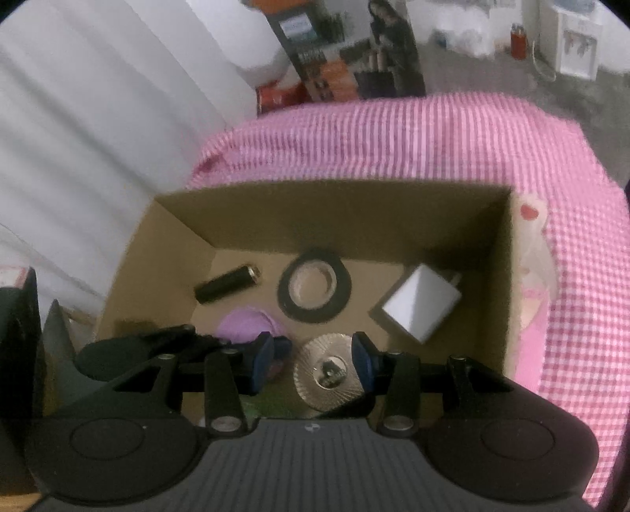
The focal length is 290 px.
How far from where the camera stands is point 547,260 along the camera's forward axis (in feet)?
0.613

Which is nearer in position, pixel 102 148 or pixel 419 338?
pixel 419 338

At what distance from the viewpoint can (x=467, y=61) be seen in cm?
95.5

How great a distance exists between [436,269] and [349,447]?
0.205 m

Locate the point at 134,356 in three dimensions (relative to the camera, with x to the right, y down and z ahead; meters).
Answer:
(-0.098, 0.048, 0.135)

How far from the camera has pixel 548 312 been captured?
0.177 metres

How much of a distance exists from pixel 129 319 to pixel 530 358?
35.4 centimetres

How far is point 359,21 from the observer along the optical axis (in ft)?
2.145

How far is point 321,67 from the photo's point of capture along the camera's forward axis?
0.844m

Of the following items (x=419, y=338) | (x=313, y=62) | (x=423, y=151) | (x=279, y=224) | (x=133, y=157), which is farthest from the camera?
(x=133, y=157)

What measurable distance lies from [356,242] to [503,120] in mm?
233

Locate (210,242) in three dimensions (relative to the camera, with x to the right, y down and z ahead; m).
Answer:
(-0.119, -0.030, 0.328)

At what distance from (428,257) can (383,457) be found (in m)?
0.191

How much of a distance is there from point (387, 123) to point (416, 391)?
0.304m

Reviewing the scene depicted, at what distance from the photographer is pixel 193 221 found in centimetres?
28.4

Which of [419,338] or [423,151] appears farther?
[423,151]

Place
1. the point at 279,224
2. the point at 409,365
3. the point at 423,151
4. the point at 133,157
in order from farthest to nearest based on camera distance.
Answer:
1. the point at 133,157
2. the point at 423,151
3. the point at 279,224
4. the point at 409,365

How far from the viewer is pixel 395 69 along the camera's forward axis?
2.618 feet

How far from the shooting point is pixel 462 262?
204 millimetres

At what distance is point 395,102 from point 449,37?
128.5 centimetres

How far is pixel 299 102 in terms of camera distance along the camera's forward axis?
1.074 metres

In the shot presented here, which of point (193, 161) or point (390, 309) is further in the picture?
point (193, 161)

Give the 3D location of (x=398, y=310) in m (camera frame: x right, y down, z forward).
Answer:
(0.062, 0.030, 0.204)
